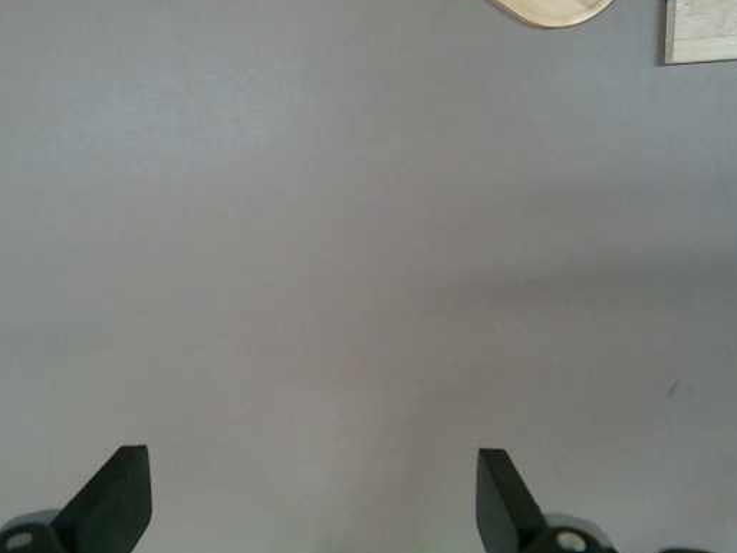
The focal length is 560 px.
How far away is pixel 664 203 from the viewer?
1.989 feet

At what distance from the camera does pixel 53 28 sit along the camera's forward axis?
0.57 m

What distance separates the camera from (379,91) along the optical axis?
1.911 feet

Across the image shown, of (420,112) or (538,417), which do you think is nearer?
(420,112)

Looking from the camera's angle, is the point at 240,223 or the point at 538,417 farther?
the point at 538,417

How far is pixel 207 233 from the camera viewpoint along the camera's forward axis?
0.62m

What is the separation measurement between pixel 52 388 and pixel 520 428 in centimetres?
57.0

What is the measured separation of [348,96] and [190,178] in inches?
7.66

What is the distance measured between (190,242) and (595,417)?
513mm

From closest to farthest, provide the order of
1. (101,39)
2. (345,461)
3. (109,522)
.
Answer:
(109,522) → (101,39) → (345,461)

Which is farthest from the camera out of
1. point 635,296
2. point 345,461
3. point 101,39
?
point 345,461

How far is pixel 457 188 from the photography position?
1.986 ft

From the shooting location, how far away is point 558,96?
582 mm

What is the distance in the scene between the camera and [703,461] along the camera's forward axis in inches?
26.58

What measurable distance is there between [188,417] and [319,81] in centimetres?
42.3

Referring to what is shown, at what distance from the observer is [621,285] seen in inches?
24.69

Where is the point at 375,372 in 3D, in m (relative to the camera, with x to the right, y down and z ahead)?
(0.008, 0.113, 0.656)

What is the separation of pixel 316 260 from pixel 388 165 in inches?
5.17

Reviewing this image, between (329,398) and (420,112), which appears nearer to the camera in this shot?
(420,112)

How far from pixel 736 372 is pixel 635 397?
0.11 metres

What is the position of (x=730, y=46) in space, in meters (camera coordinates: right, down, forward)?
(0.356, -0.226, 0.555)

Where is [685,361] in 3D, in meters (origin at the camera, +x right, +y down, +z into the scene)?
(0.362, 0.097, 0.646)

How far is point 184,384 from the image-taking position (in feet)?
2.17
